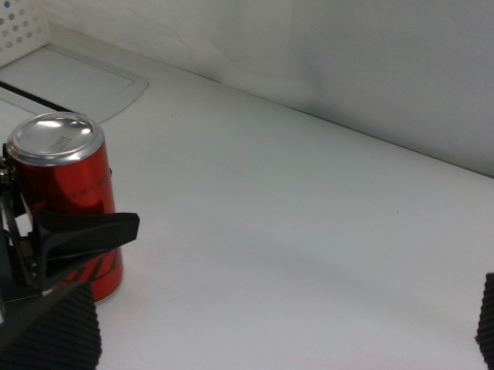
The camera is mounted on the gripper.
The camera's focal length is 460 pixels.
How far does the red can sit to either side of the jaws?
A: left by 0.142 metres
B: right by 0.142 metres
A
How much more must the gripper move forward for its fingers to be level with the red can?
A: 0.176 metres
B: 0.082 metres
A
